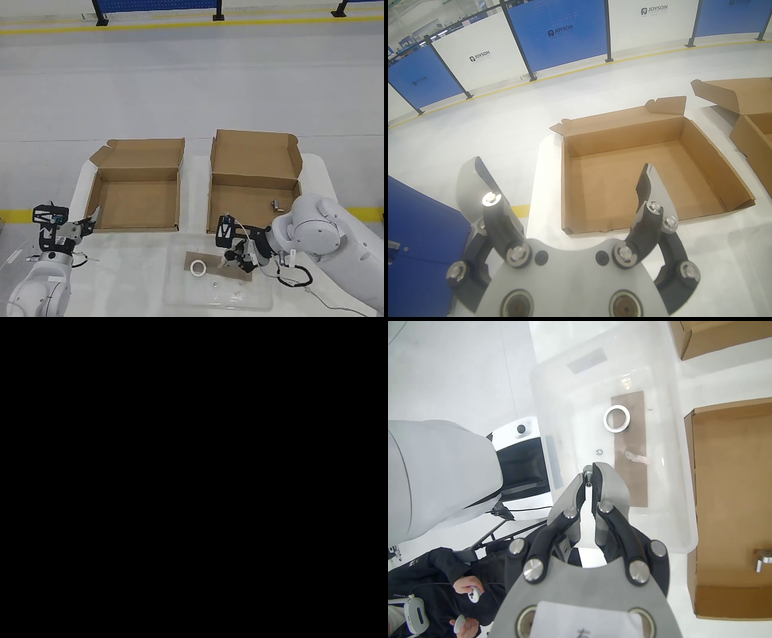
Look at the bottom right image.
[request] how far away is the brown card seen at column 633, row 482 from the small nut seen at column 598, row 451
A: 14.8 cm
B: 9.1 cm
[reply] B
[request] what depth is the spot at column 659, row 411 at
A: 25.1 cm
B: 11.6 cm
[reply] A
[request] please estimate depth for the brown card seen at column 633, row 482
A: 28.0 cm
B: 17.6 cm
[reply] A
[request] If I'm looking through this camera, how far away is the small nut seen at column 598, row 451?
A: 54.1 cm
B: 29.4 cm
C: 16.0 cm
D: 8.7 cm
[reply] B
[request] the camera and the spot at column 616, row 438 less than 11 cm apart?
A: Yes
B: No
[reply] B
[request] is the spot at column 439, row 467 behind the spot at column 666, row 352 depth-wise
A: Yes
B: No
[reply] A
